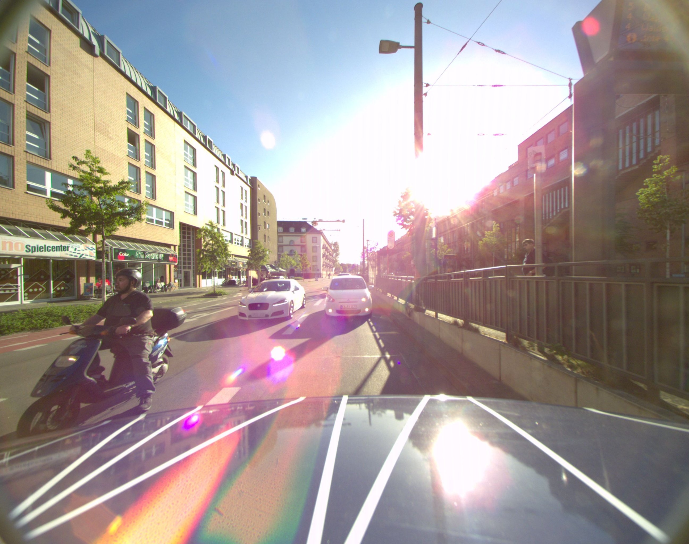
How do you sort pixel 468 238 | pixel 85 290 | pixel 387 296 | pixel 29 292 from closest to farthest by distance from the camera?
1. pixel 387 296
2. pixel 29 292
3. pixel 85 290
4. pixel 468 238

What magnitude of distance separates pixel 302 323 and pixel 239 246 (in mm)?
34919

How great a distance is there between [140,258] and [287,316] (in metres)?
18.9

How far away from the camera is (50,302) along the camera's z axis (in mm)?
14842

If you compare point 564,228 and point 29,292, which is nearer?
point 29,292

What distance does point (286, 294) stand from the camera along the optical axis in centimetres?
913

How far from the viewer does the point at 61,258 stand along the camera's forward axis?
14.3 m

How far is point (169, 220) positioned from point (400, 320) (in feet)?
87.0

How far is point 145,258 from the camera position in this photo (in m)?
20.2

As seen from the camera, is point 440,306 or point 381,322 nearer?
point 440,306

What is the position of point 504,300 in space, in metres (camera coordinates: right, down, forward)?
(2.02, 0.32, 3.09)

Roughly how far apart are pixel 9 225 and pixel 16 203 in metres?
1.27

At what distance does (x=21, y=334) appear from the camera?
26.6 feet

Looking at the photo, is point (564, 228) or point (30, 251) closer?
point (30, 251)

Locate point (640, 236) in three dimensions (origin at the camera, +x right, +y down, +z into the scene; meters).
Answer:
(27.10, -3.54, 22.26)

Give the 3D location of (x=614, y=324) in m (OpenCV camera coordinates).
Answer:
(2.00, 0.37, 1.80)

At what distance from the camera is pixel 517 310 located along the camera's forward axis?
2846mm

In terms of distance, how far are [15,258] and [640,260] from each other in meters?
46.2

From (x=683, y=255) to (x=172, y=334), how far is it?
30.5m

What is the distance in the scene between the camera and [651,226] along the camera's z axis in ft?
35.8

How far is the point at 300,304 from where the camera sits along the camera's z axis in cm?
1070

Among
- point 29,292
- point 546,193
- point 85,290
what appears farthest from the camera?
point 85,290

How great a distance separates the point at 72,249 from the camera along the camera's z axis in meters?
14.8
